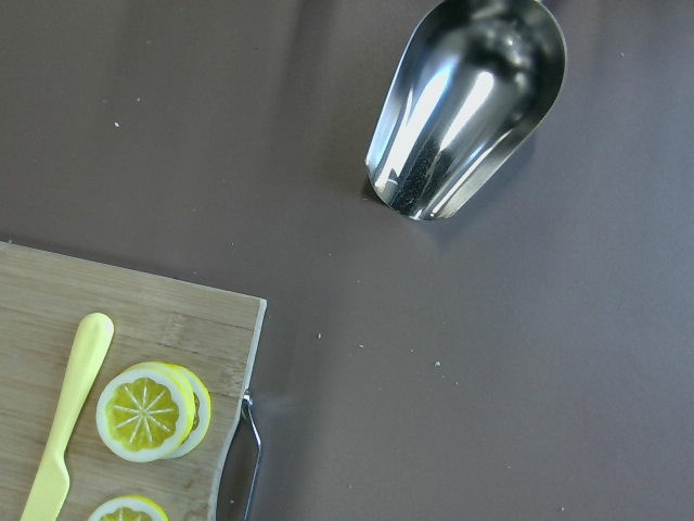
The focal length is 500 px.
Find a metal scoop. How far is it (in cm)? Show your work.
Pixel: (478, 80)
Opposite edges: (395, 72), (528, 134)
Size in the image = √((528 - 395)² + (134 - 72)²) = 147 px
Physical size ≈ 9.4 cm
Depth = focal length · physical size / size in the image = 500 · 9.4 / 147 = 32.0 cm
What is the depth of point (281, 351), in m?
0.339
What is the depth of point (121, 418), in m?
0.311
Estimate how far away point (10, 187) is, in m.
0.354
